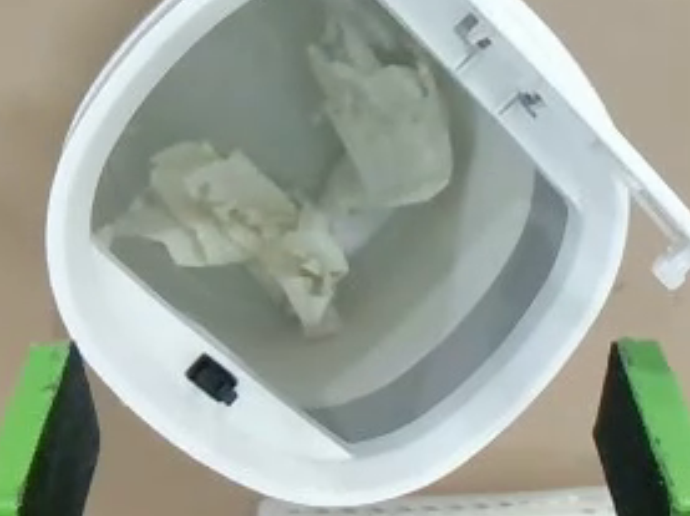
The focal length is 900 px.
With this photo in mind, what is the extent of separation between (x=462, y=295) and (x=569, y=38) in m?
0.134

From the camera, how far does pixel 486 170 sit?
301mm

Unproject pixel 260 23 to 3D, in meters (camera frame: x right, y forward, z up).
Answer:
(-0.030, 0.307, 0.081)

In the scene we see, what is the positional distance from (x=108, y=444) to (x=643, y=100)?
0.264 metres

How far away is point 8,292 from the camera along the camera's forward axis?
0.327 meters

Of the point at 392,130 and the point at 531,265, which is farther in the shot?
the point at 392,130

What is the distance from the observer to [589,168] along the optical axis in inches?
8.71

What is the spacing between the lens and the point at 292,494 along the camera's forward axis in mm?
224

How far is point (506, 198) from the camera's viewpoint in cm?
28.7

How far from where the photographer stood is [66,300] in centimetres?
19.5

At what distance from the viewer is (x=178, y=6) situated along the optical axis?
18.9cm

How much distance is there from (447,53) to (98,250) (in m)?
0.095

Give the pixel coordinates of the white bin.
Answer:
[98,183]

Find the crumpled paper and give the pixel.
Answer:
(242, 220)

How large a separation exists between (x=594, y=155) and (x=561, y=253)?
0.032m

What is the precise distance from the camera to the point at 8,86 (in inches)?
12.04

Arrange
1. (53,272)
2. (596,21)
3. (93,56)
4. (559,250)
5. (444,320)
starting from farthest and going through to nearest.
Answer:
(596,21) → (93,56) → (444,320) → (559,250) → (53,272)

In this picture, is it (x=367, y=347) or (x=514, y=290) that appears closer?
(x=514, y=290)

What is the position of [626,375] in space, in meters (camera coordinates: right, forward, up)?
(0.040, 0.125, -0.017)
